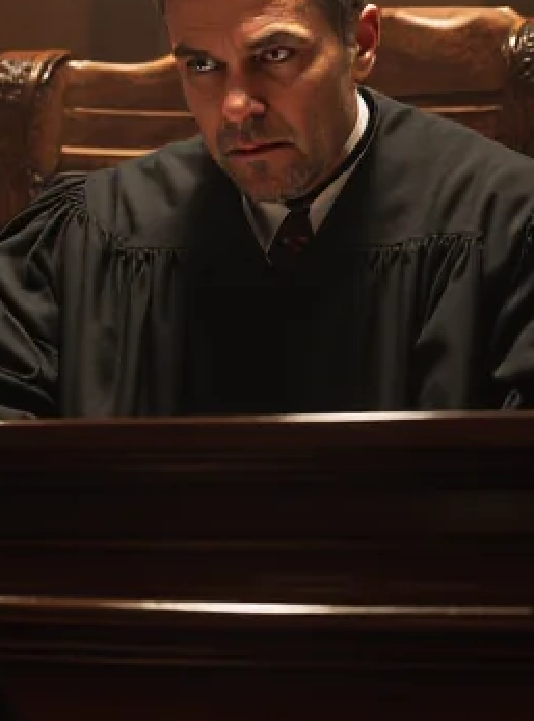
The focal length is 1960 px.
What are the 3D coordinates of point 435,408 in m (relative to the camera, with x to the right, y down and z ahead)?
(0.26, 0.07, 3.04)

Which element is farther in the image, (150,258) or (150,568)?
(150,258)

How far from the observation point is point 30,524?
6.66 ft

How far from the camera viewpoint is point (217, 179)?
351cm

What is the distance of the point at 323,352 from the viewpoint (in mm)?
3247

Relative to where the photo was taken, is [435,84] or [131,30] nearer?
[435,84]

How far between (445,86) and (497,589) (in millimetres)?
2113

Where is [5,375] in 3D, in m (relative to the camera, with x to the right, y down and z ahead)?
(-0.42, 0.02, 3.15)

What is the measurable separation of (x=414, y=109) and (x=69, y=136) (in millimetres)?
785

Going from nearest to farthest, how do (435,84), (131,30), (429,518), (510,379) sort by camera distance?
1. (429,518)
2. (510,379)
3. (435,84)
4. (131,30)

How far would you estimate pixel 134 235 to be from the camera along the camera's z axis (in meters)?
3.44

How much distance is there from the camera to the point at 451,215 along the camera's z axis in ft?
10.8

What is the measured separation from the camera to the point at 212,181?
3.51 m

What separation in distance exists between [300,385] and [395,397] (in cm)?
17

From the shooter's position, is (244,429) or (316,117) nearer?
(244,429)

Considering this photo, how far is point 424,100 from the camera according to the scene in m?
3.87

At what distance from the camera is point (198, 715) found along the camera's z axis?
1933mm

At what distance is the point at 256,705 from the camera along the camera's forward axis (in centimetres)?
191

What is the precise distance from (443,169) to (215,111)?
41 cm

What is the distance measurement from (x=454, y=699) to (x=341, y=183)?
5.54 ft

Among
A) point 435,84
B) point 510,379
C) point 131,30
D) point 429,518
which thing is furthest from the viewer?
point 131,30

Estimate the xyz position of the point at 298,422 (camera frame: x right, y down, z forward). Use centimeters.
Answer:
(3, 6, 191)

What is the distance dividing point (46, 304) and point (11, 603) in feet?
4.68
